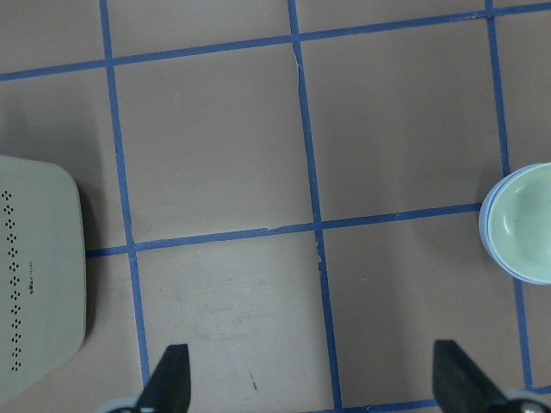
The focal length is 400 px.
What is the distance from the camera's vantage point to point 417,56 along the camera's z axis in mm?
496

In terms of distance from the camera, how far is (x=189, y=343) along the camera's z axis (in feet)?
1.670

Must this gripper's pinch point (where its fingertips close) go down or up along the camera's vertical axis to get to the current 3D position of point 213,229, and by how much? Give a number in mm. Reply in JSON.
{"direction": "up", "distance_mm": 31}

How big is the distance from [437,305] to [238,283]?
0.251m

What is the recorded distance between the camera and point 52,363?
435 mm

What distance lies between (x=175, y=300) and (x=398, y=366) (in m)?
0.293

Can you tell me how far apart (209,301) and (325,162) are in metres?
0.230

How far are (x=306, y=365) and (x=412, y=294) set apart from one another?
0.161 metres

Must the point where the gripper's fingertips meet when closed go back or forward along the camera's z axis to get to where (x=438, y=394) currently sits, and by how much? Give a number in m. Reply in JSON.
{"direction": "back", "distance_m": 0.020}

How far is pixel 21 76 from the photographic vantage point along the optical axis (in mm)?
511

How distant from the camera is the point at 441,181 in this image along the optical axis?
498mm

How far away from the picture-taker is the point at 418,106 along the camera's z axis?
497 millimetres

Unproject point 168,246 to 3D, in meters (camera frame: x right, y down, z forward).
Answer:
(-0.139, 0.049, 0.508)

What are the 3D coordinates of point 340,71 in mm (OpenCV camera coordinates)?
(78, -171, 499)

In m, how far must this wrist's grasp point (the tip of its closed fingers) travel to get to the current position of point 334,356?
0.372

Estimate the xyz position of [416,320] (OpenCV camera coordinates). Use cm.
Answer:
(17.3, 14.1, 50.0)

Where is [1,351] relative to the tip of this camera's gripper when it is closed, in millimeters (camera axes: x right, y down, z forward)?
(-254, 68, 187)

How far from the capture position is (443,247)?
0.499m

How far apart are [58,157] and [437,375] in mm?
517

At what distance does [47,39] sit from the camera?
0.510 meters

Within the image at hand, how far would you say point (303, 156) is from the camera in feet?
1.647

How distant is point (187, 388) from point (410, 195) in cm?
41.6
